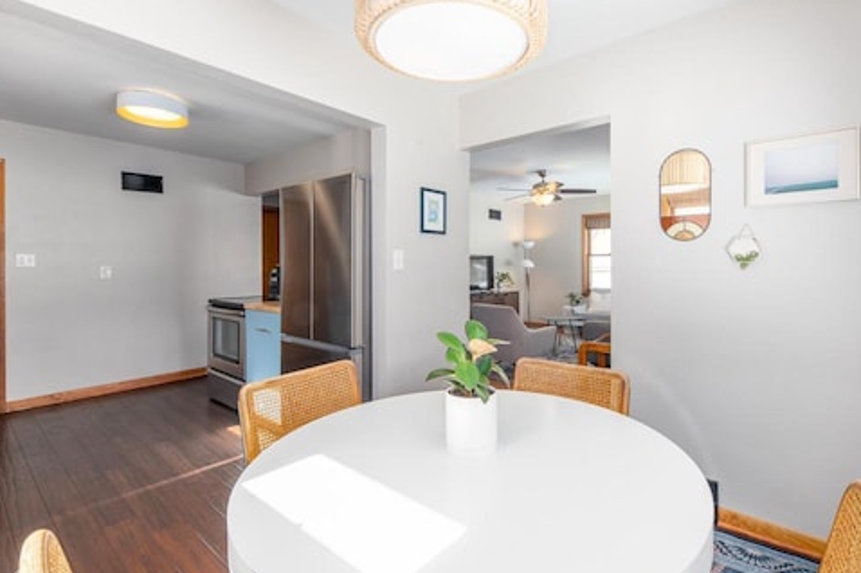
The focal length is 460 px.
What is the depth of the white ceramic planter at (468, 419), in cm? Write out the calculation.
Edges: (471, 396), (471, 454)
Actual size: about 13.7 cm
Apparent size = 454 - 396 = 58 px
Distance = focal length * actual size / apparent size = 460 * 13.7 / 58 = 108.7 cm
